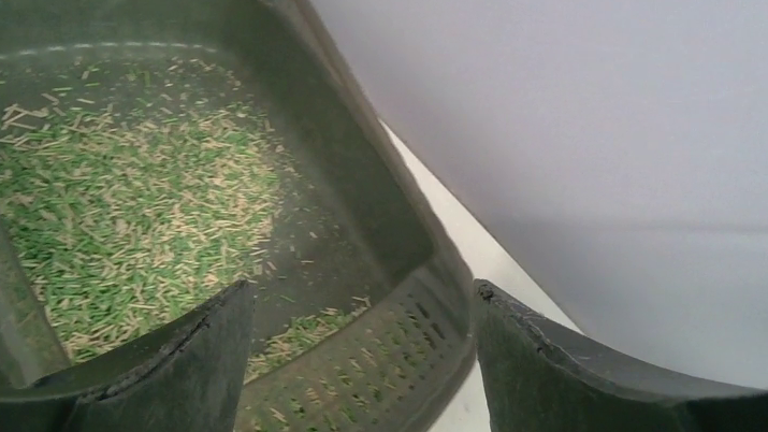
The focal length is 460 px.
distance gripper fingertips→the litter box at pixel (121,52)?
31.1 cm
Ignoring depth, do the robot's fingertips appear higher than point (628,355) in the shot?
yes
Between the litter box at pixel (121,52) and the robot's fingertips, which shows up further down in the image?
the robot's fingertips
